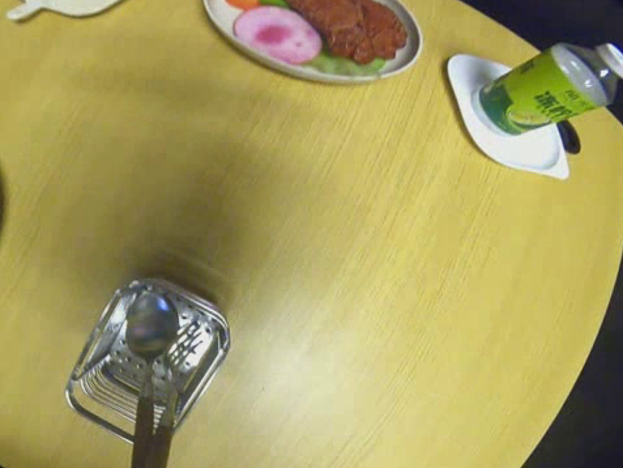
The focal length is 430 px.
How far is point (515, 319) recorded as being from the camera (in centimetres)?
38.2

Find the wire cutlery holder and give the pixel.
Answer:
(197, 352)

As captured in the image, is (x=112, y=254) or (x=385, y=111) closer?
(x=112, y=254)

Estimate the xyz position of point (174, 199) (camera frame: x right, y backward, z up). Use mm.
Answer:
(-105, -325, 33)

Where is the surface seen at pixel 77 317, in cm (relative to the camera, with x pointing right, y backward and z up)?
(-18.3, -29.4, -7.1)

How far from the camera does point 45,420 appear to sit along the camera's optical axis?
27.2cm

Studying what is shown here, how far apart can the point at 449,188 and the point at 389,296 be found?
0.13 m

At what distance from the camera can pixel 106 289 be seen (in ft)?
0.99

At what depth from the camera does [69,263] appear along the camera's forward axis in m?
0.30

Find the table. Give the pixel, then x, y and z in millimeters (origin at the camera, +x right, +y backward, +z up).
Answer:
[354, 281], at (35, -345, -42)

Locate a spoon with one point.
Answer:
(149, 373)

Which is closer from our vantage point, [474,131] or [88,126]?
[88,126]

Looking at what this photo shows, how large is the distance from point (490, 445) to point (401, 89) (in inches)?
15.41

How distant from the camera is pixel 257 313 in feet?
1.06

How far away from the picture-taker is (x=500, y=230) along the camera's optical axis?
391 millimetres

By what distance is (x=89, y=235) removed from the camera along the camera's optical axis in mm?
307

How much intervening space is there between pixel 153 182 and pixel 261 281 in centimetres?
12.4

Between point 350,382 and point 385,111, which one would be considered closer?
point 350,382

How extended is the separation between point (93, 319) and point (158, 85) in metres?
0.24

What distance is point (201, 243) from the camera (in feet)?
1.06
